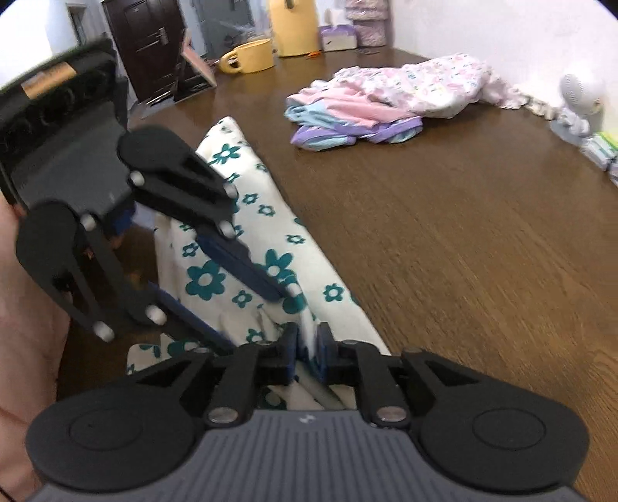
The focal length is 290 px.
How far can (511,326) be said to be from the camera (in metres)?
0.162

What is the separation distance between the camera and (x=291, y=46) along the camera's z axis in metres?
0.655

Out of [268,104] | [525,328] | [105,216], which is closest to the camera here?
[105,216]

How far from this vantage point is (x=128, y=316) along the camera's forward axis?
112 millimetres

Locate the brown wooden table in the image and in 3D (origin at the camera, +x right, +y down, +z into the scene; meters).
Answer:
(463, 231), at (0.130, -0.027, 0.217)

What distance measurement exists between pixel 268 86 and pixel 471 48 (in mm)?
478

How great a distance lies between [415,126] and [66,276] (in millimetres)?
352

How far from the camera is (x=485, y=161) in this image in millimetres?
273

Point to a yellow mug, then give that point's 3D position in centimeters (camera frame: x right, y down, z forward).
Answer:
[251,55], at (-14.5, -52.6, 58.7)

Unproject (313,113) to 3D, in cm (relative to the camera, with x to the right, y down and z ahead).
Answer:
(0.5, -17.8, 31.2)

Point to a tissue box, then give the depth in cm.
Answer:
[338,37], 64.9 cm

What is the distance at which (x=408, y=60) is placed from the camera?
561mm

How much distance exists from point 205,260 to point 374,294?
0.124 metres

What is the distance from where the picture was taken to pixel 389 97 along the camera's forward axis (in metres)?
0.292

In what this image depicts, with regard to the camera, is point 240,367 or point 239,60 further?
point 239,60

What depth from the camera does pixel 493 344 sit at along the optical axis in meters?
0.158

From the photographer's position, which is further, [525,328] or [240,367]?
[525,328]

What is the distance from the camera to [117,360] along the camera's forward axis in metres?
0.186

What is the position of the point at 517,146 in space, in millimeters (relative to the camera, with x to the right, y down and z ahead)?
(280, -156, 290)

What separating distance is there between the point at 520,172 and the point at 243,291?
0.322m
